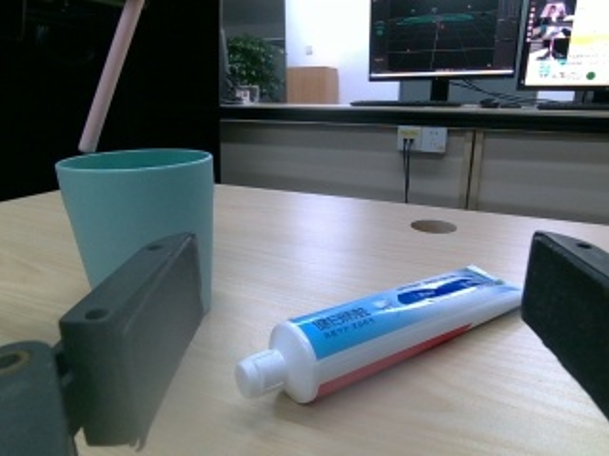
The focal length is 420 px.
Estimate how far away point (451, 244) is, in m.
0.398
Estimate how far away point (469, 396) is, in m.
0.196
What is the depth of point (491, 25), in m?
1.583
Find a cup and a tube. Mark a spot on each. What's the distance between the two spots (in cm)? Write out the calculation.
Cup: pixel (136, 192), depth: about 21.1 cm
Tube: pixel (337, 344), depth: about 18.5 cm
Gap across the image: about 12.4 cm
Depth gap = 21.1 - 18.5 = 2.6 cm
Total distance = sqrt(gap across the image^2 + depth gap^2) = sqrt(12.4^2 + 2.6^2) = 12.7 cm
